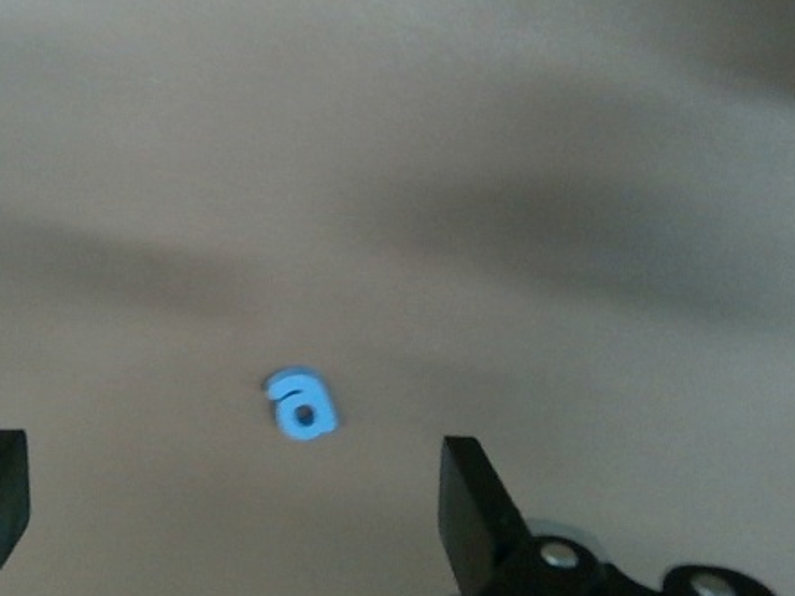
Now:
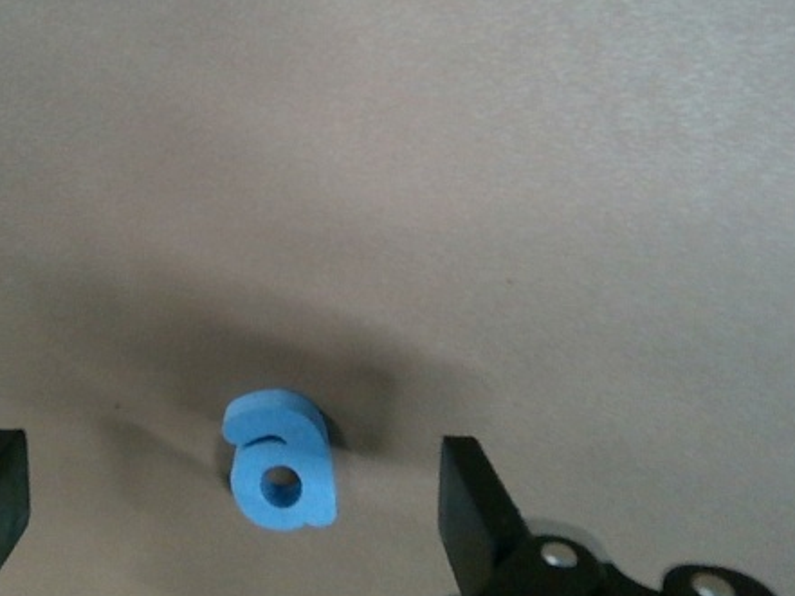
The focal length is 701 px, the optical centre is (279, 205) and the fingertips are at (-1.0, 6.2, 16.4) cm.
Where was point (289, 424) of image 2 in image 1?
[304, 383]
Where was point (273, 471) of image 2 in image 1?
[299, 409]
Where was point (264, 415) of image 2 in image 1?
[289, 381]
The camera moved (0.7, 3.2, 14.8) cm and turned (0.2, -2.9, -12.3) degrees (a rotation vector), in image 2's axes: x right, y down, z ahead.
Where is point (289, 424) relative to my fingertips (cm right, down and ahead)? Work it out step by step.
In image 1: (304, 383)
Lens distortion: small
Corrected for the turn = (304, 383) rotated by (-0.2, 2.9, 12.3) degrees = (300, 391)
Disparity in y = 391 − 424 = -33 px
Pixels from centre = 391 − 205 = 186 px
Depth = (focal length × move down − pixels from centre × move ahead) ÷ disparity = (701 × 3.2 − 186 × 14.8) ÷ (-33) = (2243.2 − 2752.8) ÷ (-33) = -509.6 ÷ (-33) = 15.4 cm
Right of the camera = (x − centre x) × depth ÷ focal length = (289 − 279) × 15.4 ÷ 701 = 0.2 cm
Down from the camera = (y − centre y) × depth ÷ focal length = (424 − 205) × 15.4 ÷ 701 = 4.8 cm
Offset = (right, down, depth) − fingertips = (0.2, 4.8, 15.4) − (-1.0, 6.2, 16.4) = (1.2, -1.4, -1.0) cm
Would the fingertips close on that exact spot? maybe
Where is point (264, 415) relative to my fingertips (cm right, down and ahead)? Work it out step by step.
In image 1: (289, 381)
Lens distortion: small
Corrected for the turn = (289, 381) rotated by (-0.2, 2.9, 12.3) degrees = (286, 386)
Disparity in y = 386 − 415 = -29 px
Pixels from centre = 386 − 205 = 181 px
Depth = (focal length × move down − pixels from centre × move ahead) ÷ disparity = (701 × 3.2 − 181 × 14.8) ÷ (-29) = (2243.2 − 2678.8) ÷ (-29) = -435.6 ÷ (-29) = 15.0 cm
Right of the camera = (x − centre x) × depth ÷ focal length = (264 − 279) × 15.0 ÷ 701 = -0.3 cm
Down from the camera = (y − centre y) × depth ÷ focal length = (415 − 205) × 15.0 ÷ 701 = 4.5 cm
Offset = (right, down, depth) − fingertips = (-0.3, 4.5, 15.0) − (-1.0, 6.2, 16.4) = (0.7, -1.7, -1.4) cm
Would the fingertips close on that exact spot? maybe
